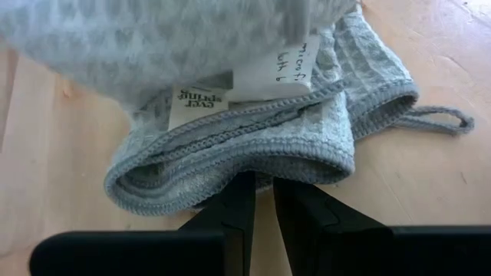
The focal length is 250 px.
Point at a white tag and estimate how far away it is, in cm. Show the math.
Pixel: (273, 77)
Edges: (228, 99), (314, 62)
Span in pixels = sqrt((314 - 228)^2 + (99 - 62)^2) = 94 px
Physical span: about 3.0 cm
Depth = focal length * physical span / span in pixels = 250 * 3.0 / 94 = 8.0 cm
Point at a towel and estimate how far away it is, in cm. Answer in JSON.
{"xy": [285, 138], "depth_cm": 7.8}
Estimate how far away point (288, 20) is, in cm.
6.8
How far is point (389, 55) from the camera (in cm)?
9.3
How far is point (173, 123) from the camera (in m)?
0.09
